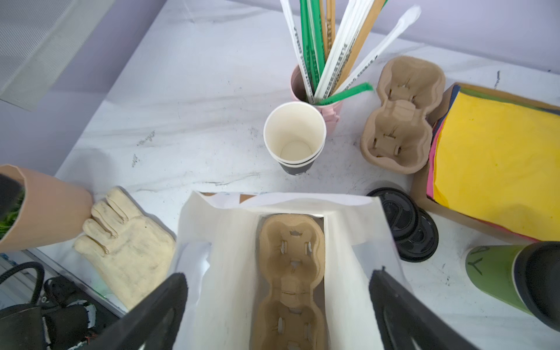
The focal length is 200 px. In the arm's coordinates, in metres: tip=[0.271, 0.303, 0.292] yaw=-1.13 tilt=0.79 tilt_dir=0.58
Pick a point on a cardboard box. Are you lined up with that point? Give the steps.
Cardboard box: pixel (418, 196)
Where the gripper would land if lowered vertically: (297, 251)
Gap right in the image: about 0.200 m
Gap up in the image: about 0.084 m
Image right, in the arm's axes = (cos(yaw), sin(yaw)) = (cos(-1.13), sin(-1.13)) = (0.427, -0.904)
Image up, in the arm's axes = (-sin(yaw), cos(yaw)) = (0.904, 0.427)
Move = gap right * image right + gap up * image up = 0.200 * (0.427, -0.904) + 0.084 * (0.904, 0.427) = (0.161, -0.145) m
Goal = tip + move = (0.271, 0.303) + (0.161, -0.145) = (0.432, 0.158) m
Length of the move = sqrt(0.161^2 + (-0.145)^2) = 0.217 m
Lined up (within 0.02 m)? 0.217 >= 0.02, so no
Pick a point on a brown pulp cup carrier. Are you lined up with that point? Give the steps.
Brown pulp cup carrier: pixel (395, 141)
Where the gripper would land if lowered vertically: (297, 251)
Gap right in the image: about 0.189 m
Gap up in the image: about 0.186 m
Image right, in the arm's axes = (cos(yaw), sin(yaw)) = (cos(-1.13), sin(-1.13)) = (0.427, -0.904)
Image up, in the arm's axes = (-sin(yaw), cos(yaw)) = (0.904, 0.427)
Move = gap right * image right + gap up * image up = 0.189 * (0.427, -0.904) + 0.186 * (0.904, 0.427) = (0.249, -0.091) m
Goal = tip + move = (0.271, 0.303) + (0.249, -0.091) = (0.520, 0.212) m
Length of the move = sqrt(0.249^2 + (-0.091)^2) = 0.265 m
Lined up (within 0.02 m)? 0.265 >= 0.02, so no
